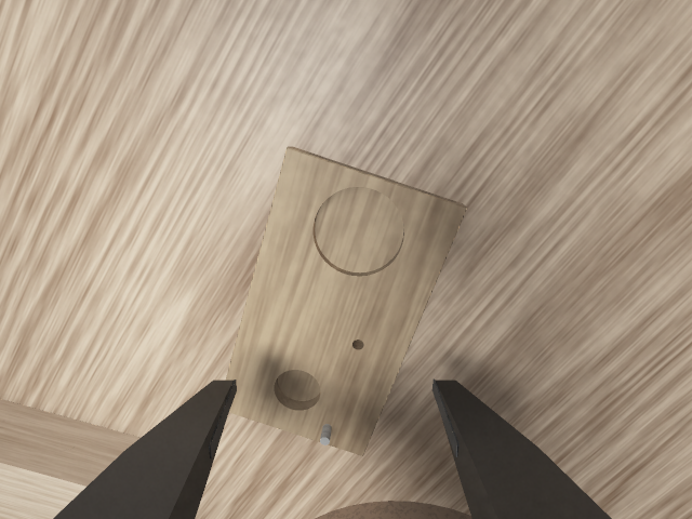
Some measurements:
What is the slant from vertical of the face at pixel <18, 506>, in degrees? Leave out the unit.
90
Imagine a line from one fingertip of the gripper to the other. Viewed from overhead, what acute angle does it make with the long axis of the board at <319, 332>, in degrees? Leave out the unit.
73
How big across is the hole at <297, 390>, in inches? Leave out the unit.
1
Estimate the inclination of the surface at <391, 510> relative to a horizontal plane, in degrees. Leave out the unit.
89
